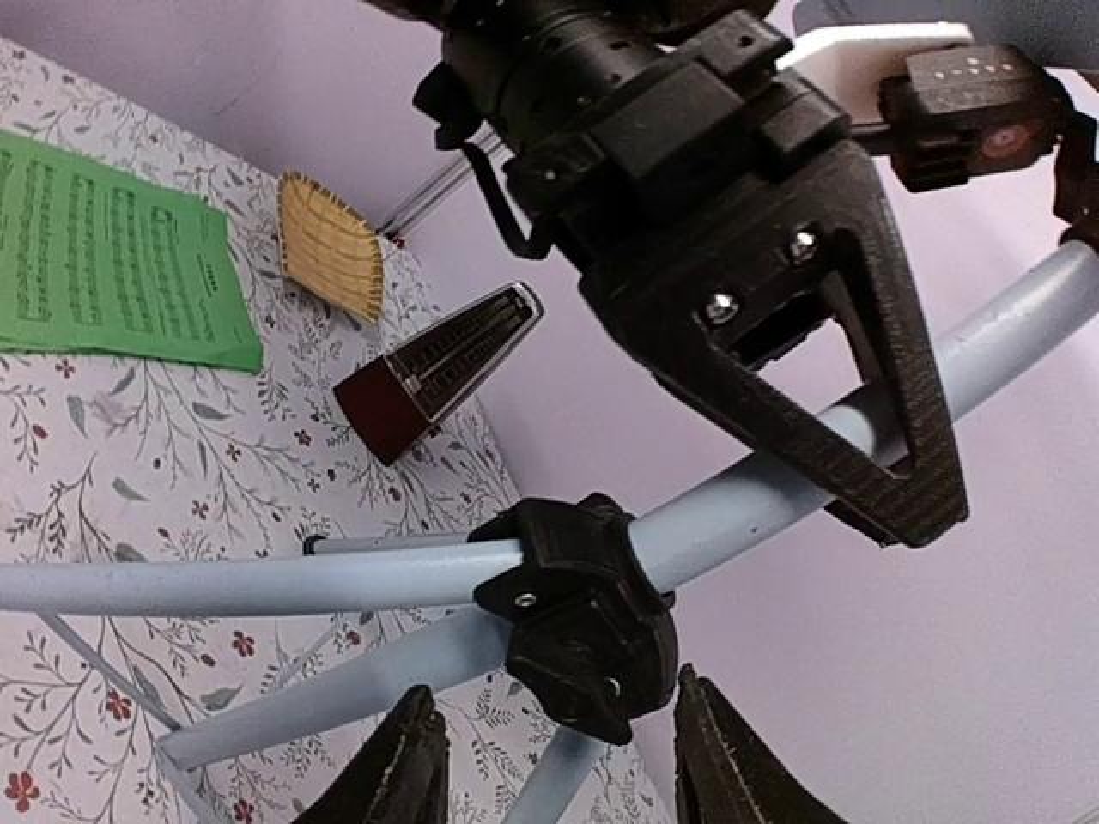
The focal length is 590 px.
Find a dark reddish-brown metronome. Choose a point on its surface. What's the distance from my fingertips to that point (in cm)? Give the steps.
Where the fingertips would meet: pixel (560, 708), depth ≈ 9.3 cm
Dark reddish-brown metronome: pixel (438, 369), depth ≈ 52.2 cm
Ahead = object depth - fingertip depth = 52.2 - 9.3 = 42.9 cm
Right of the fingertips ≈ -10.4 cm
Down from the fingertips ≈ -8.7 cm
Total distance = √(ahead² + right² + down²) = √(42.9² + (-10.4)² + (-8.7)²) = 45.0 cm
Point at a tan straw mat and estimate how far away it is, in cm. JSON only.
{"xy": [330, 244], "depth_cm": 66.7}
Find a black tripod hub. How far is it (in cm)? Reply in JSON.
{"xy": [584, 610], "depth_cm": 11.4}
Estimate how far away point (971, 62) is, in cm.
10.1
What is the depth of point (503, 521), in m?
0.118
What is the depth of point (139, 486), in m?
0.302
